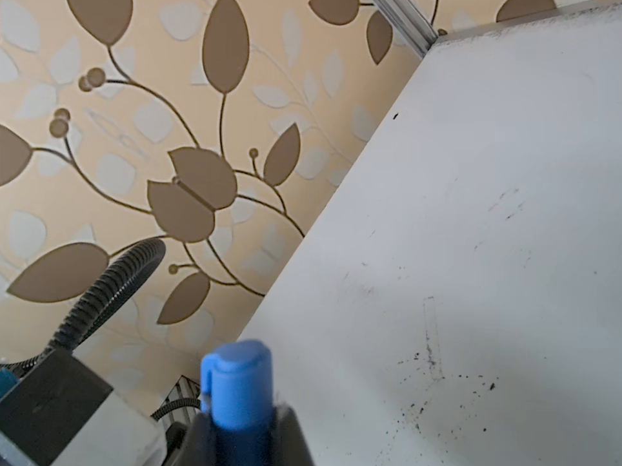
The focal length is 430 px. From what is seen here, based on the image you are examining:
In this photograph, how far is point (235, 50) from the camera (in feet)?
2.26

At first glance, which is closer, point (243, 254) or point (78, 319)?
point (78, 319)

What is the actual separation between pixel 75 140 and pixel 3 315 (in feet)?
0.91

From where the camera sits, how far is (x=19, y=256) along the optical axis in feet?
1.99

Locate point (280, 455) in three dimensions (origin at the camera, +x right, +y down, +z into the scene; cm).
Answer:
(-0.6, 3.7, 8.2)

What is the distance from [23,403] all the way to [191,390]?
0.68 metres

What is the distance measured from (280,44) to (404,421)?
56.3 cm

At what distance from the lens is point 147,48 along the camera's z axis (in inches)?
24.57

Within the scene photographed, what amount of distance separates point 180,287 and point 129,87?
326 mm

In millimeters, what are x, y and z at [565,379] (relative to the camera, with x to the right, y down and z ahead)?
(183, 99, 369)

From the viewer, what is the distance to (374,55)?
0.81m

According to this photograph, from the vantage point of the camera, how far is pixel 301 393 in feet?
1.81

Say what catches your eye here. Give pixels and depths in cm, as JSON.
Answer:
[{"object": "blue cap", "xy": [237, 381], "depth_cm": 8.5}]

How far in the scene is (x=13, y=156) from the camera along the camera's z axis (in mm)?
572

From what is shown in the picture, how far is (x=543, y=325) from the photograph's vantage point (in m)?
0.40

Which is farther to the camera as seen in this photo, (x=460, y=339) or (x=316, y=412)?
(x=316, y=412)

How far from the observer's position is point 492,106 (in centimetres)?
58.5

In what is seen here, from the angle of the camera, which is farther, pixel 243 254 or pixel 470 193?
pixel 243 254
